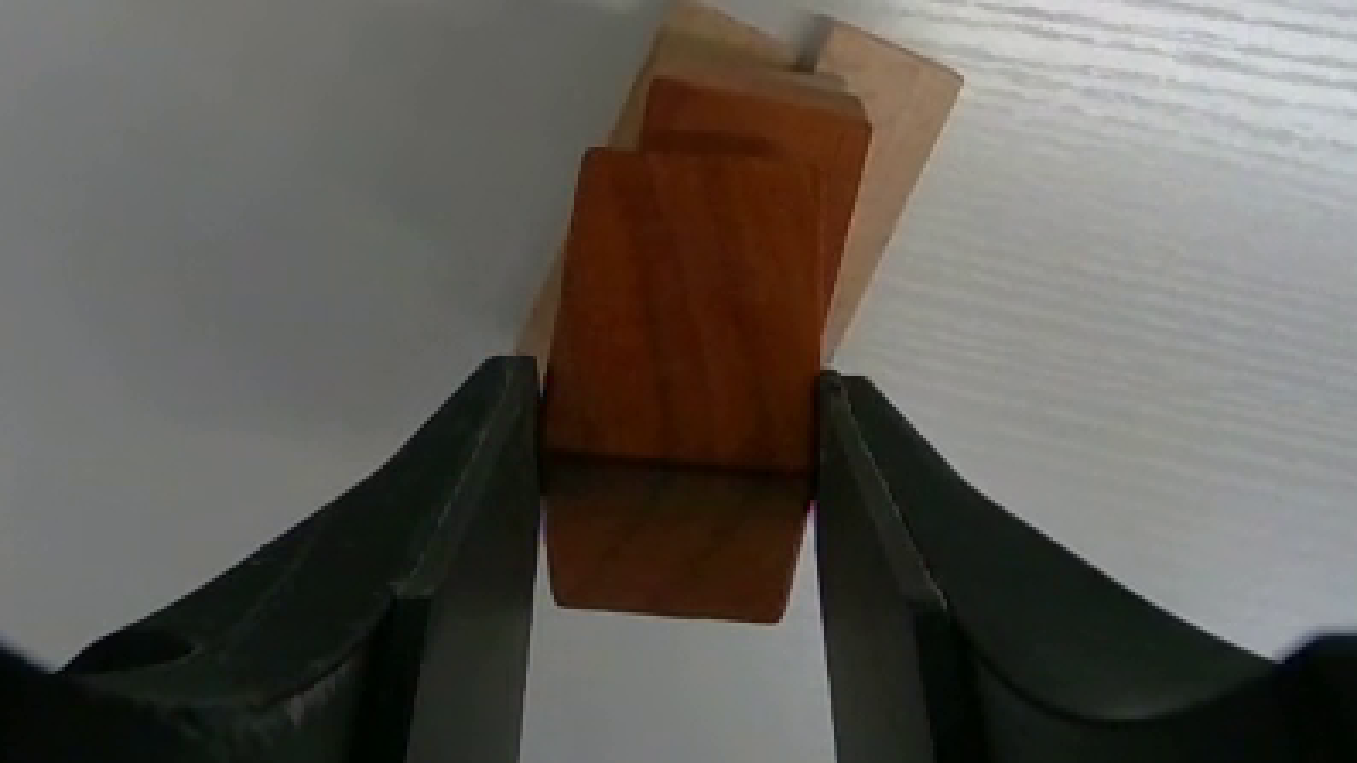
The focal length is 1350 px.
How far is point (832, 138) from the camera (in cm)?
17.9
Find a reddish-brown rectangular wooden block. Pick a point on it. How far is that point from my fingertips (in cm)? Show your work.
Where the fingertips would meet: pixel (669, 397), depth ≈ 14.9 cm
Reddish-brown rectangular wooden block: pixel (688, 313), depth ≈ 14.4 cm
Ahead = object depth - fingertip depth = 14.4 - 14.9 = -0.5 cm
Right of the fingertips ≈ 0.2 cm
Down from the fingertips ≈ -1.0 cm
Total distance = √(ahead² + right² + down²) = √((-0.5)² + 0.2² + (-1.0)²) = 1.1 cm
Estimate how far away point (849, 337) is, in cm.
25.6
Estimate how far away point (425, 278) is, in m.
0.259
